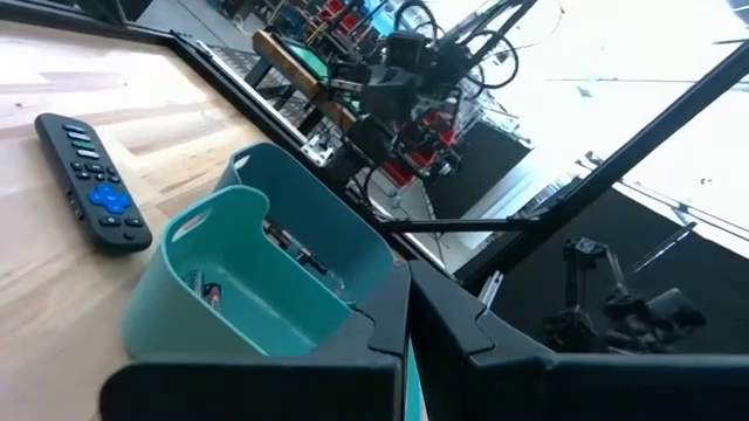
> Find the true width of the black remote control at <105, 209>.
1: 4 cm 2: 9 cm
1: 4 cm
> How far does the camera sit from the black remote control at <105, 209>?
1: 40 cm 2: 87 cm 3: 27 cm 4: 59 cm
3: 27 cm
